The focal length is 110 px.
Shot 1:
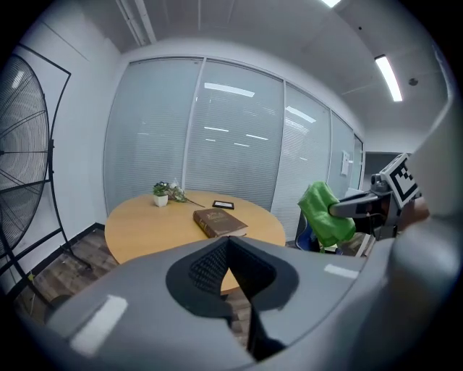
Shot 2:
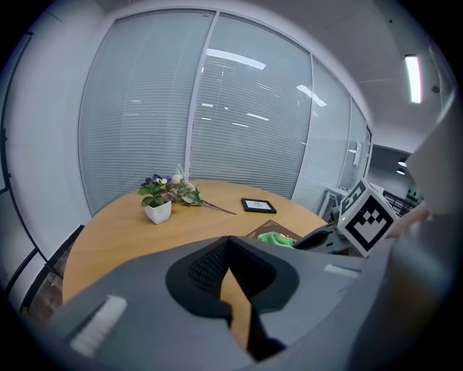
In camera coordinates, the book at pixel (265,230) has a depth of 28.3 centimetres.
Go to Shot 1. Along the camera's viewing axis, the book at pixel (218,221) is 44.3 centimetres out.
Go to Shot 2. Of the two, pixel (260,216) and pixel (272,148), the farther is pixel (272,148).
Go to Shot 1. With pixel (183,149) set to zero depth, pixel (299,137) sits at 25.4 centimetres.
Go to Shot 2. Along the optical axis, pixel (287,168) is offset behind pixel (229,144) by 19.9 centimetres.
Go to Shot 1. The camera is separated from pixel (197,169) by 109.9 centimetres.
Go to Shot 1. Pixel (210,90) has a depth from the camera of 98.2 centimetres.
